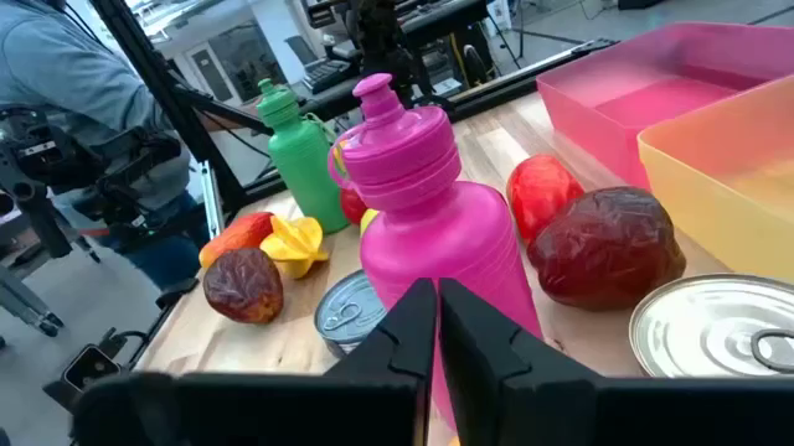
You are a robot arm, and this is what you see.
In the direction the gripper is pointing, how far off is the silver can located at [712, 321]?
roughly 0.07 meters

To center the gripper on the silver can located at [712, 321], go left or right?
right

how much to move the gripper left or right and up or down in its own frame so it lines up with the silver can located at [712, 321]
0.14 meters right, 0.06 meters down

